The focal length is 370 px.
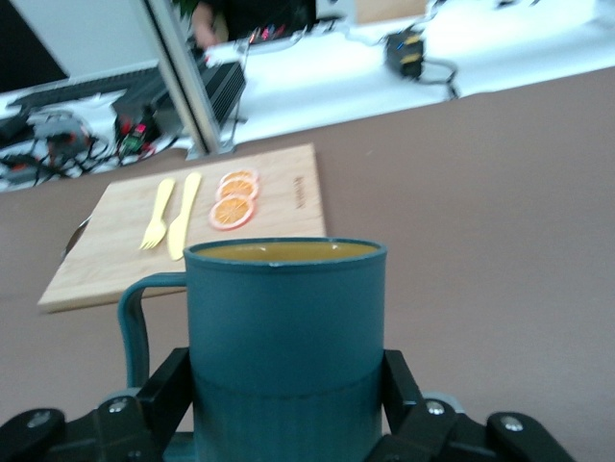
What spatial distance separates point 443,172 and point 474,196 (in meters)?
0.059

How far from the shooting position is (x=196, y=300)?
4.79 inches

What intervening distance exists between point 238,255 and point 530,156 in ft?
1.484

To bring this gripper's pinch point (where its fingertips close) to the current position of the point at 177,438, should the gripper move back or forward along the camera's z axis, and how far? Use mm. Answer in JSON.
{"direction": "back", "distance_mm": 22}

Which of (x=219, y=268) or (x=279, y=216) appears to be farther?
(x=279, y=216)

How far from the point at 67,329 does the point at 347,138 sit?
0.450 meters

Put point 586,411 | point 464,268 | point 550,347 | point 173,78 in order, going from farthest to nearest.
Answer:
point 173,78
point 464,268
point 550,347
point 586,411

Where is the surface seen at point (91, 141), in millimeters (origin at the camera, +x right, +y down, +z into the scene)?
(-454, -193, 767)

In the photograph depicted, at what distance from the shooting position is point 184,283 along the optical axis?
0.141 meters

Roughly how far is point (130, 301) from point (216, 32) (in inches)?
66.53

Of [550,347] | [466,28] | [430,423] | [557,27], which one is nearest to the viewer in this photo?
[430,423]

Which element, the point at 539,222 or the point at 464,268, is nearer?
the point at 464,268

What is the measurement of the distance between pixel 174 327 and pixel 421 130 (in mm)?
439

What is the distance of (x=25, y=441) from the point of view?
94 mm

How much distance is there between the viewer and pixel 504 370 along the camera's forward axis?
0.936 feet

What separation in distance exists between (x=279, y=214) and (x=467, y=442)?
367 millimetres

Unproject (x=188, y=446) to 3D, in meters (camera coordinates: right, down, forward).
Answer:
(-0.046, 0.079, 0.139)

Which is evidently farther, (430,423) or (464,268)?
(464,268)

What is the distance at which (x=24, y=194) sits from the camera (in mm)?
650

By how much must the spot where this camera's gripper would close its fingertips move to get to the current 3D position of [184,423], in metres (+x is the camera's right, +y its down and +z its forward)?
(-0.080, 0.071, 0.099)

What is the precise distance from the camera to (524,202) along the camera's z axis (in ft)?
1.359

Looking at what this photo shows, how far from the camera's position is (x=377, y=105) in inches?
26.27

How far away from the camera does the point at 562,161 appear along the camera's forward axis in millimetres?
454

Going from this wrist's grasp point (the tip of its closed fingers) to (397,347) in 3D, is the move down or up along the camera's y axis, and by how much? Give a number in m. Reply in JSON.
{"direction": "down", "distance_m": 0.033}

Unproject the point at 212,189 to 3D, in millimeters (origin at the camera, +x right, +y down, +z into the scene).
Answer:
(-135, -64, 516)

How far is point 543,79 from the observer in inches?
24.44

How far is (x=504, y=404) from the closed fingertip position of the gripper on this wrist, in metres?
0.193
